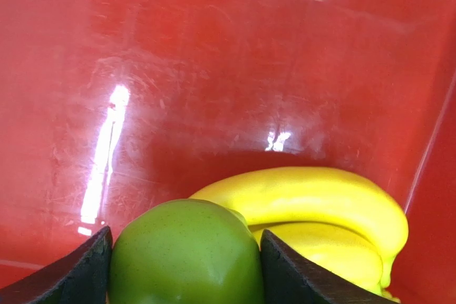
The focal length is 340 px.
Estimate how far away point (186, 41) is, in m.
0.238
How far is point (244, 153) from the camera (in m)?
0.260
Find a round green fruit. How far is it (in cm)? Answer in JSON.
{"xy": [186, 298], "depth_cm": 11.6}
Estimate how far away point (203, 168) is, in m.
0.260
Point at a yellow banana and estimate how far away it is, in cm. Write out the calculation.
Location: (326, 195)
Edges: (245, 173), (403, 246)
Apparent span = √((403 − 245)² + (246 − 173)²) = 174 px
Physical span ≈ 11.7 cm
Depth = focal length × physical span ÷ apparent span = 340 × 11.7 ÷ 174 = 22.9 cm
